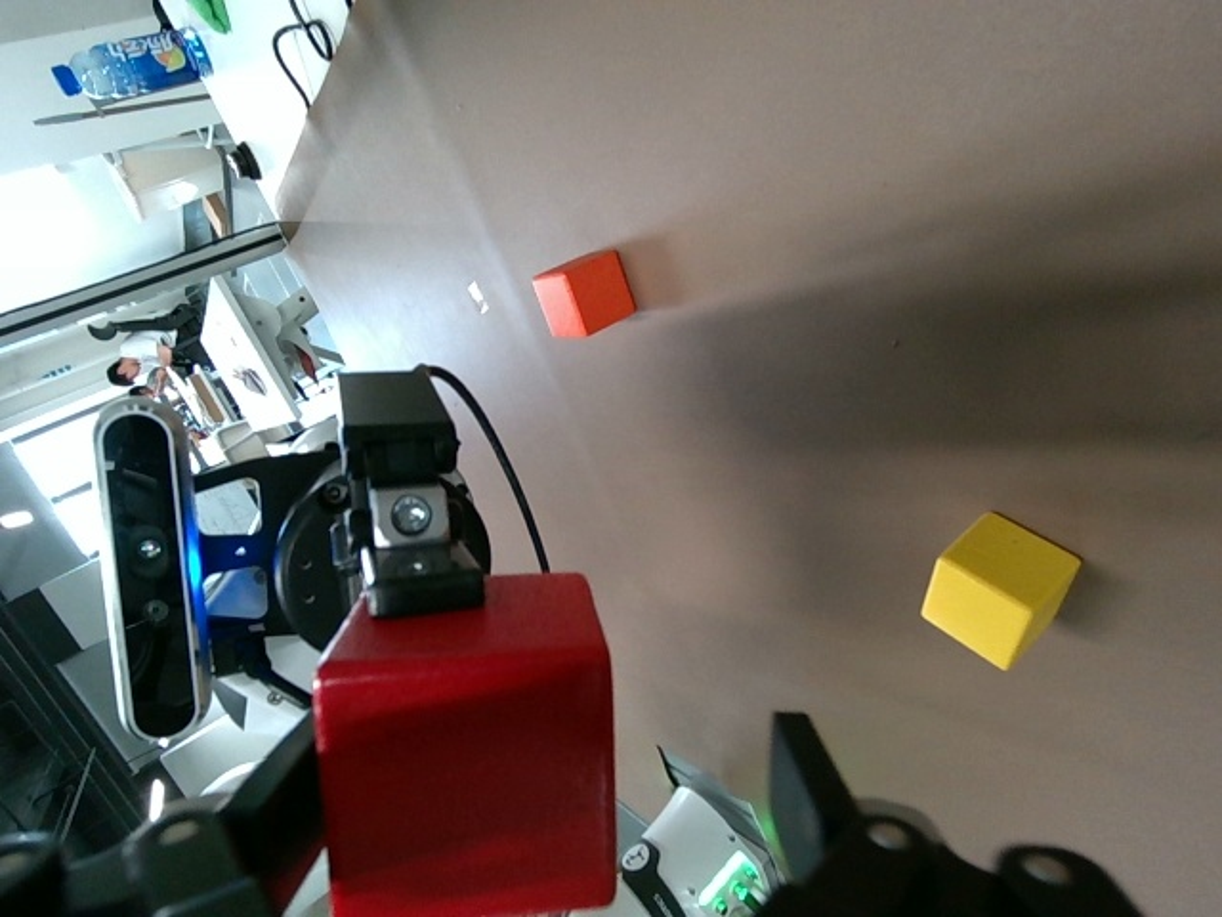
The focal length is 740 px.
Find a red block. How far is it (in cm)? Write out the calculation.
Location: (464, 721)
Edge pixels: (320, 756), (612, 740)
Apparent size = √((612 - 320)² + (756 - 740)²) = 292 px
Real size ≈ 5.3 cm
Depth = focal length · real size / apparent size = 740 · 5.3 / 292 = 13.4 cm
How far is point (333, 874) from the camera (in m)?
0.135
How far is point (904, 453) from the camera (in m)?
0.411
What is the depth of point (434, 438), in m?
0.196
